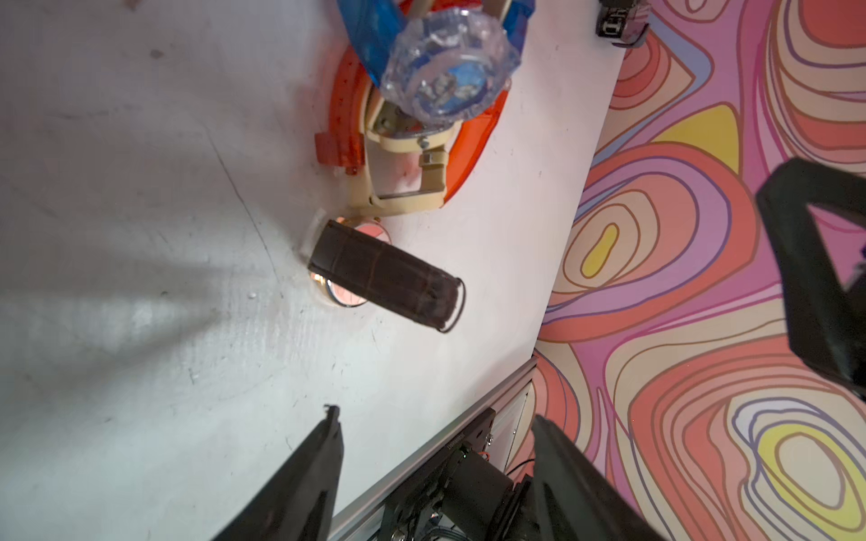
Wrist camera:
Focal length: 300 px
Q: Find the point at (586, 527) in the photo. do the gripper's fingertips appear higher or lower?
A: Higher
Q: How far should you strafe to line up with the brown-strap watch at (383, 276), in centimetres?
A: Left: 1.6 centimetres
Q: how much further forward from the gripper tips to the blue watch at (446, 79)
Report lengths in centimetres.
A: Approx. 4.6 centimetres
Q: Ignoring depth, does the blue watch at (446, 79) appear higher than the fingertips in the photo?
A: Yes
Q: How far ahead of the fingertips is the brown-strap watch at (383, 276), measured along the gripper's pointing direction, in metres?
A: Approx. 0.023 metres
